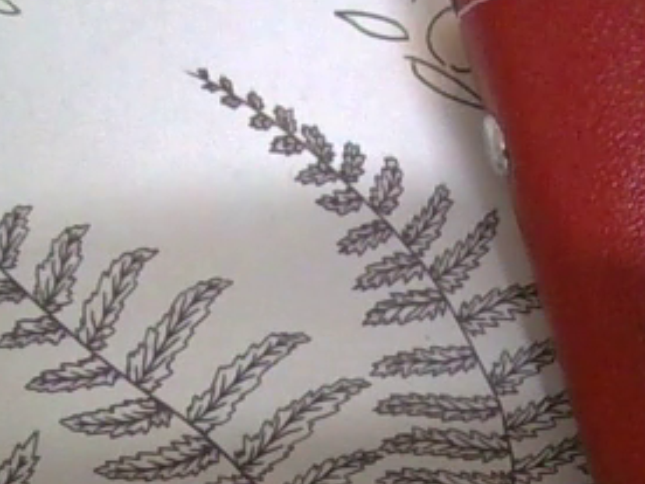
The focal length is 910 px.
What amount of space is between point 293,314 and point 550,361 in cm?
2.9

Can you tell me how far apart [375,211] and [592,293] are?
2.5cm

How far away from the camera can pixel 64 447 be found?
93mm

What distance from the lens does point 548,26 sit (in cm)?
8.5

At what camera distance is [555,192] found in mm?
86

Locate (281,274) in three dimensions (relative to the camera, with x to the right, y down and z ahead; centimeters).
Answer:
(-0.4, 0.4, 9.7)

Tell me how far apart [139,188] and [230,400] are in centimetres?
2.4

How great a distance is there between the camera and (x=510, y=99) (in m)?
0.087

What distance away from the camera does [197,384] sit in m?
0.095

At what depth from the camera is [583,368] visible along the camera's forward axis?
8.7 cm

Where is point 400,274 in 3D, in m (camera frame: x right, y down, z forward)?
(0.009, 0.004, 0.098)

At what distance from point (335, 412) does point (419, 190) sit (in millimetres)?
25

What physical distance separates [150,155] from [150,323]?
1.7 cm

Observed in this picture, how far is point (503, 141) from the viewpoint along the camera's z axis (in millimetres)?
89

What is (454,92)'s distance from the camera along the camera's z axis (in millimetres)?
100

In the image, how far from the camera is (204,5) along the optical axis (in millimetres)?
98

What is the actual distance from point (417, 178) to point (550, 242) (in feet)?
0.059

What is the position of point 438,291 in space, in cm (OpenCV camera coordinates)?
(1.3, 0.5, 9.8)
